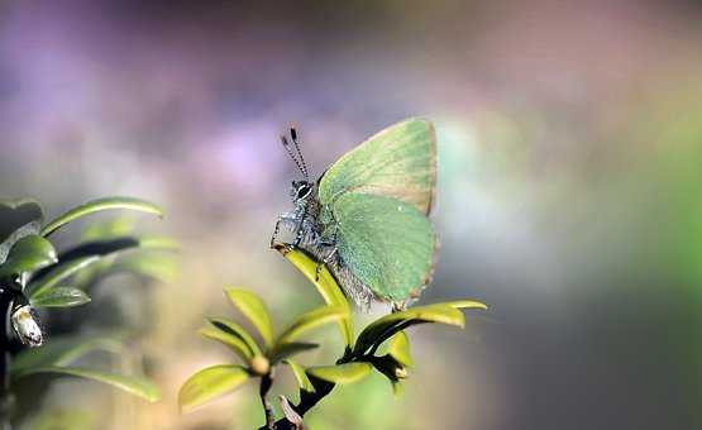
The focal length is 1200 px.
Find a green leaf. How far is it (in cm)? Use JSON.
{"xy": [104, 377], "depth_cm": 13.8}
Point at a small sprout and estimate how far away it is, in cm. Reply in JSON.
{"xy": [27, 326], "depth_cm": 13.1}
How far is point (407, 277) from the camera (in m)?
0.155
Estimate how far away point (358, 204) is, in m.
0.159
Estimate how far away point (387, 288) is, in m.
0.155
